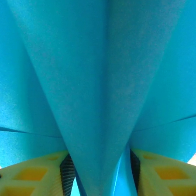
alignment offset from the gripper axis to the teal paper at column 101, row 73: Right: 0.000 m, up: 0.051 m.
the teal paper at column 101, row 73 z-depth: 0.061 m.
